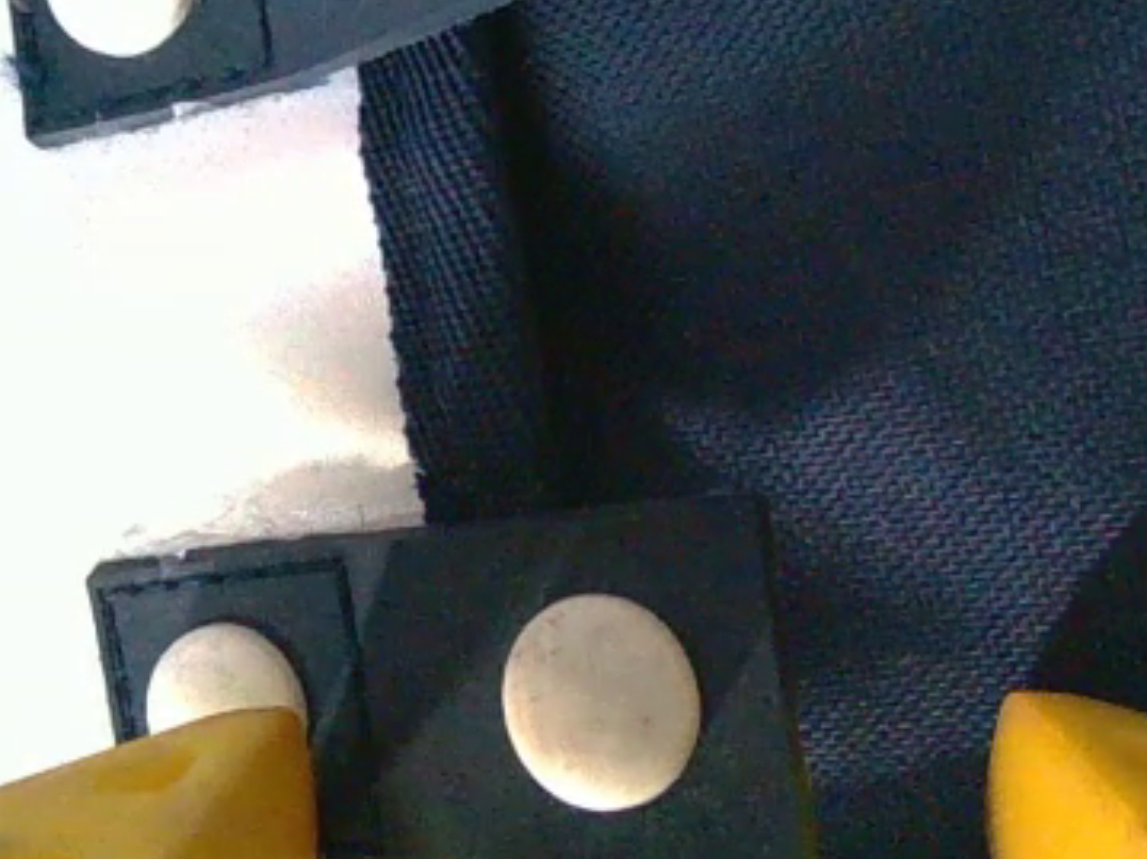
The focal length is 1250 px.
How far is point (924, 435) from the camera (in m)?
0.094
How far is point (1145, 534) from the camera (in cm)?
9.0
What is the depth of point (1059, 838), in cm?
8.1
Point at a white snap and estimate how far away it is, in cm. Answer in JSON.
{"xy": [602, 700], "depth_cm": 8.1}
